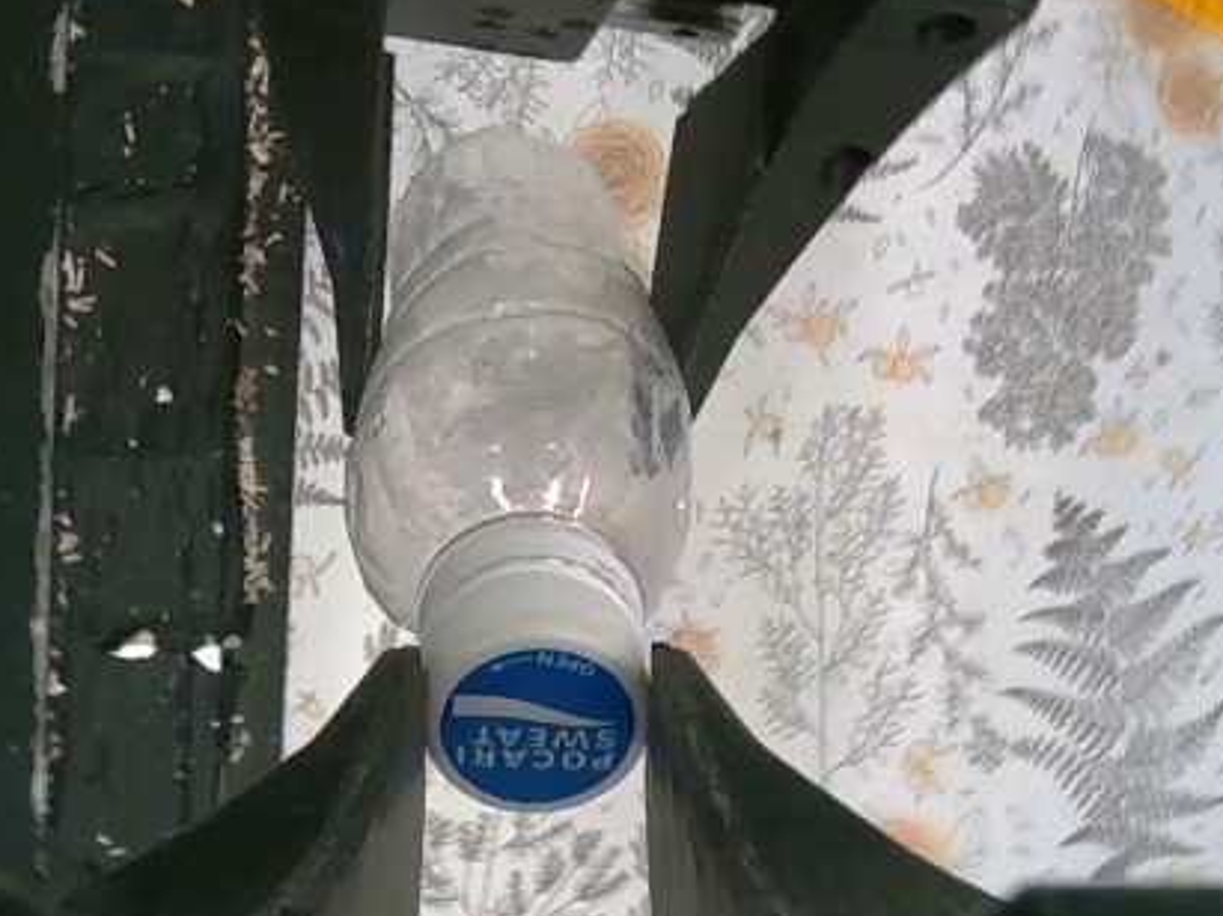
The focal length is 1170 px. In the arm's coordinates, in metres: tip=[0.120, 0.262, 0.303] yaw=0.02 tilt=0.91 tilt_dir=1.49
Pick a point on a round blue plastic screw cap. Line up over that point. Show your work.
Round blue plastic screw cap: pixel (531, 721)
Where the gripper would land: (543, 671)
Offset right in the image ≈ -0.002 m
Offset up in the image ≈ -0.005 m
Image right, in the arm's axes = (cos(yaw), sin(yaw)) = (cos(0.02), sin(0.02)) = (1.000, 0.020)
Image up, in the arm's axes = (-sin(yaw), cos(yaw)) = (-0.020, 1.000)
Move = offset right · image right + offset up · image up = -0.002 · (1.000, 0.020) + (-0.005) · (-0.020, 1.000) = (-0.002, -0.005) m
New position = tip + move = (0.120, 0.262) + (-0.002, -0.005) = (0.118, 0.257) m
Distance to move = √((-0.002)² + (-0.005)²) = 0.005 m
Already lined up (within 0.02 m)? 0.005 < 0.02, so yes
